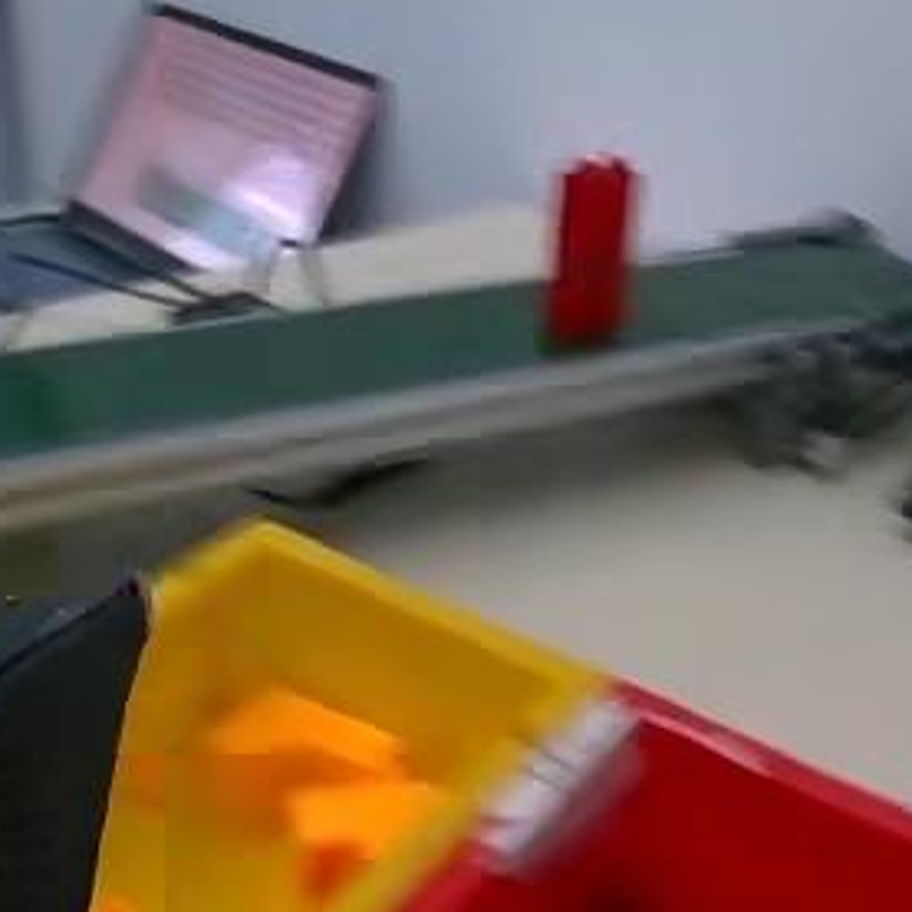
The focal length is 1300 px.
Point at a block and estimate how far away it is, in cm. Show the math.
Position in the image: (278, 745)
Opposite edges: (212, 779), (366, 721)
Size in pixels = √((366 − 212)² + (779 − 721)²) = 165 px
Physical size ≈ 4.6 cm
Distance from the camera = focal length × physical size ÷ size in pixels = 1300 × 4.6 ÷ 165 = 36.2 cm
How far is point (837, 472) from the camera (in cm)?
60.4
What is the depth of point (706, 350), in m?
0.55
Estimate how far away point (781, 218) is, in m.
0.77
